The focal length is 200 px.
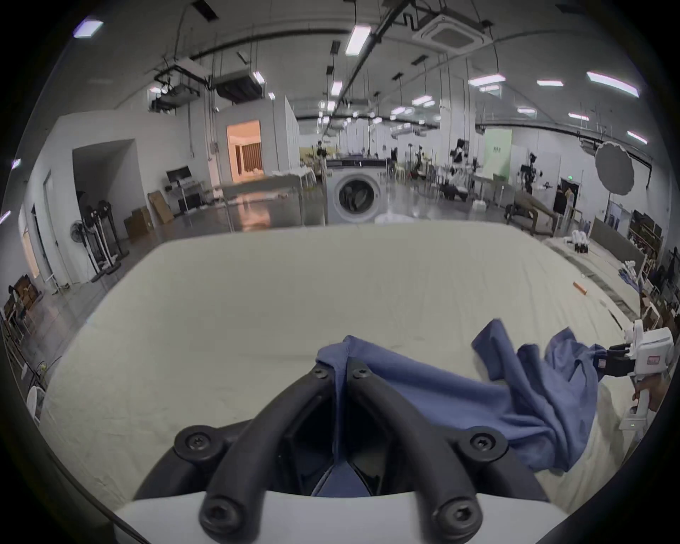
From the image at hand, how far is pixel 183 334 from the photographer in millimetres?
321

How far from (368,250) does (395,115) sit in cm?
862.3

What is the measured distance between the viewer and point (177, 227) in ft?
10.752

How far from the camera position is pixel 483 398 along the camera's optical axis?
15.3 centimetres

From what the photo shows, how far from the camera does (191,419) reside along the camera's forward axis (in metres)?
0.184

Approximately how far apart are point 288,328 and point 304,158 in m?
7.318

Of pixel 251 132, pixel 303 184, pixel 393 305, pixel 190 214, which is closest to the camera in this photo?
pixel 393 305

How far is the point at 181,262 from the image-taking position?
583 mm

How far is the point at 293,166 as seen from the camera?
611.6cm

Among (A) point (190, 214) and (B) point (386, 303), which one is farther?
(A) point (190, 214)

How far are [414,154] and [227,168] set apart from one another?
281.18 inches

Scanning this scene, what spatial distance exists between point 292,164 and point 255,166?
1272 mm

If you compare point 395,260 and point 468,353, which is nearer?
point 468,353

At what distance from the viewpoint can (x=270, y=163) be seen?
5651 mm

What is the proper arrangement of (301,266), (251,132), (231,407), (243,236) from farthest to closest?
(251,132) > (243,236) > (301,266) > (231,407)

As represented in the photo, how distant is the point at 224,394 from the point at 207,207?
599.4 centimetres

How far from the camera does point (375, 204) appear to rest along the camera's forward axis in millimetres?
1945

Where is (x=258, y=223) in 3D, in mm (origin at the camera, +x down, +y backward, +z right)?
(-759, -2881, -1271)

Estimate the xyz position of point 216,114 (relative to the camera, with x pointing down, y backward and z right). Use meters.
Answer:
(-5.067, -4.293, -3.976)

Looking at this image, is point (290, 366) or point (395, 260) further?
point (395, 260)

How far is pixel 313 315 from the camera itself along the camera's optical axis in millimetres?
385

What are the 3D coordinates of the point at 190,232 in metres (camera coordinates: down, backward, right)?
(-0.697, -2.827, -2.633)

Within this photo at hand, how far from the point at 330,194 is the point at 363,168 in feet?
1.360
